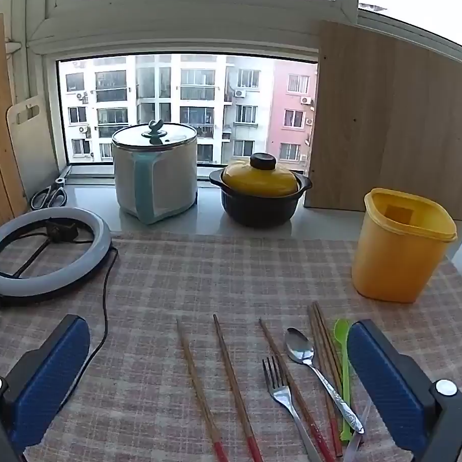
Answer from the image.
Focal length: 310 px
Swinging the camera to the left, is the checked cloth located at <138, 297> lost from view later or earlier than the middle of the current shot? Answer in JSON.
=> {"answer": "later"}
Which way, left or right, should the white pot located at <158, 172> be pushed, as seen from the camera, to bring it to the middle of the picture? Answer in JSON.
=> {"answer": "right"}
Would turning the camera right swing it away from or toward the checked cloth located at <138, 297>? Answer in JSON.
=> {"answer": "away from"}
